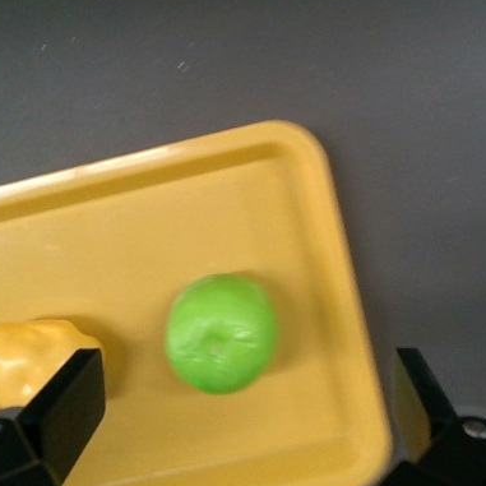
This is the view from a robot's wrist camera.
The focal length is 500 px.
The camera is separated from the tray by 14 inches.
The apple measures 3 inches across.
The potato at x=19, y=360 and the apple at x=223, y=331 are 5 inches apart.
